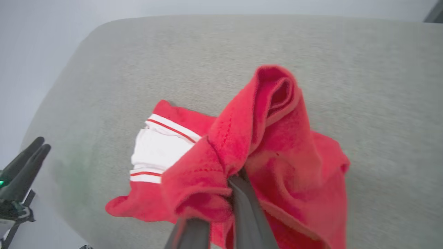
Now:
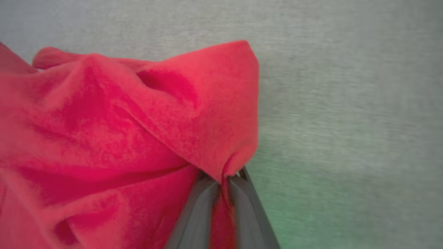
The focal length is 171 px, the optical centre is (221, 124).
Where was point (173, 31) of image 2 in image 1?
[315, 103]
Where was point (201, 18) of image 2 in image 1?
[338, 98]
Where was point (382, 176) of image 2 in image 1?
out of view
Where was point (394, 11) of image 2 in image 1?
out of view
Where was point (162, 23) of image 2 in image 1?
[306, 95]
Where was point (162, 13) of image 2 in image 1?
[306, 87]
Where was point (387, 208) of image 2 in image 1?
out of view
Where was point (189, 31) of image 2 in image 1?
[328, 106]
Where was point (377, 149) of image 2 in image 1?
out of view
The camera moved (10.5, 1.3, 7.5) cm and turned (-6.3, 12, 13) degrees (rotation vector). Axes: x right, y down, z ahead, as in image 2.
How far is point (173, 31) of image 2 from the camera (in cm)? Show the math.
Match in image 1: (315, 103)
Lens distortion: small
Corrected for the turn = (315, 103) rotated by (6.3, -12, -13) degrees = (266, 71)
Disparity in x = 266 - 173 = 93 px
Pixels from centre = 266 - 221 = 45 px
Depth = (focal length * move right - pixels from centre * move ahead) / disparity = (171 * 10.5 - 45 * 7.5) / 93 = (1795.5 - 337.5) / 93 = 1458 / 93 = 15.7 cm
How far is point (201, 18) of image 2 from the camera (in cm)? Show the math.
Match in image 1: (338, 98)
Lens distortion: small
Corrected for the turn = (338, 98) rotated by (6.3, -12, -13) degrees = (284, 62)
Disparity in x = 284 - 201 = 83 px
Pixels from centre = 284 - 221 = 63 px
Depth = (focal length * move right - pixels from centre * move ahead) / disparity = (171 * 10.5 - 63 * 7.5) / 83 = (1795.5 - 472.5) / 83 = 1323 / 83 = 15.9 cm
